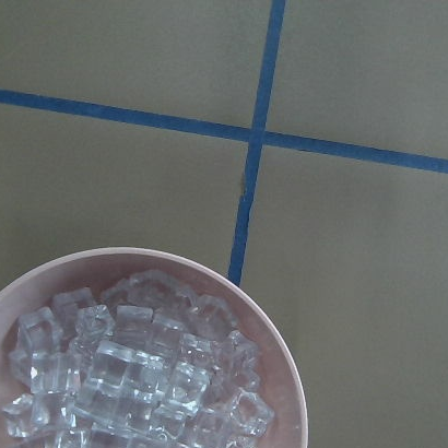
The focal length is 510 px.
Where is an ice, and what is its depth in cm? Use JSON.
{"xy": [19, 410], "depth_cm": 31.9}
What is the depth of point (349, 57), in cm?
37.5
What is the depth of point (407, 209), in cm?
37.5
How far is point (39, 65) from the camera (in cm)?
37.2
